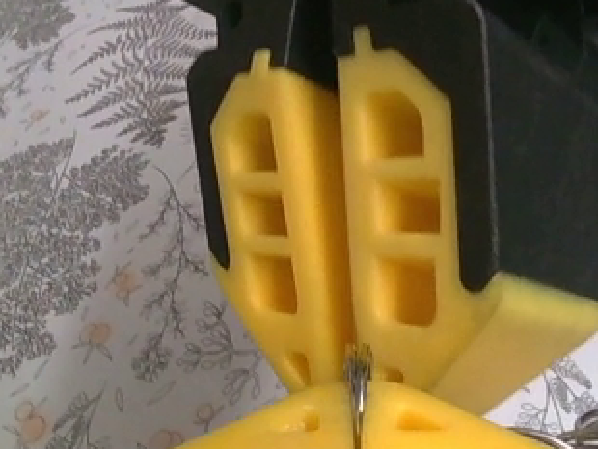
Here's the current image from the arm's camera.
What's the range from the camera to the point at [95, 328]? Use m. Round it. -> 0.36 m
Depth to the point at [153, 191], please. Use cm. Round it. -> 41 cm
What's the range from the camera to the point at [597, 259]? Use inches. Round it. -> 4 in
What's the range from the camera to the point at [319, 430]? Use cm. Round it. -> 8 cm
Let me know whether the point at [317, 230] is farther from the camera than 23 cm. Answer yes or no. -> no
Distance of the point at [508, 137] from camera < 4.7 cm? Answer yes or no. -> no
